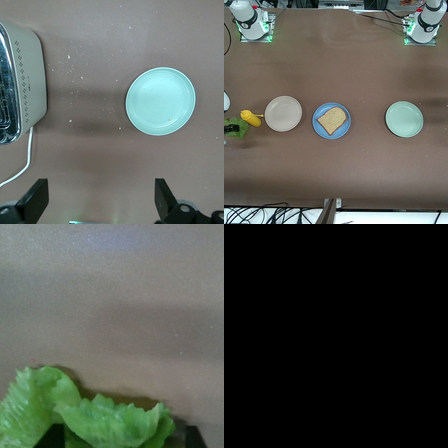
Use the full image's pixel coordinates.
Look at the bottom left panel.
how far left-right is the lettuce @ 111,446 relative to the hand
Left 0.7 centimetres.
